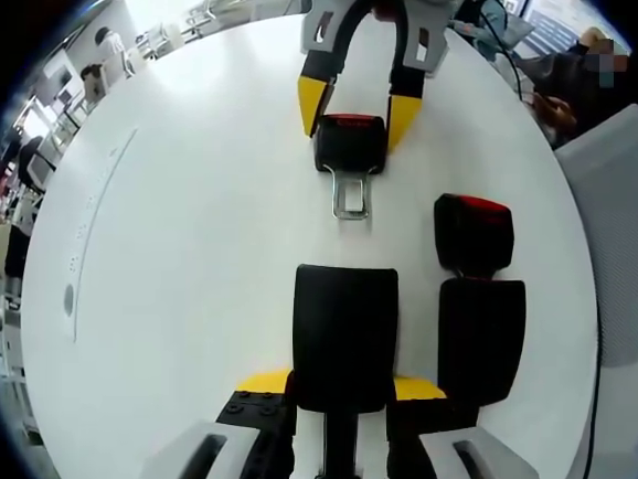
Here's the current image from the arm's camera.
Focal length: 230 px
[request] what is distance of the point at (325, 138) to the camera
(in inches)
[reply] 5.9 inches or so.
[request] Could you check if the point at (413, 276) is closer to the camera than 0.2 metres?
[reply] yes
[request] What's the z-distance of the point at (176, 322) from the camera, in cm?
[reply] It's about 13.5 centimetres away.
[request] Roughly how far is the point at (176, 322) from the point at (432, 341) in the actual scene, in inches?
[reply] Estimated: 6.7 inches.
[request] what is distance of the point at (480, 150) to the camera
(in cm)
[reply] It's about 16.5 centimetres away.
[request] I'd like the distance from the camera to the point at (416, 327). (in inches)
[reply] Its depth is about 4.8 inches.
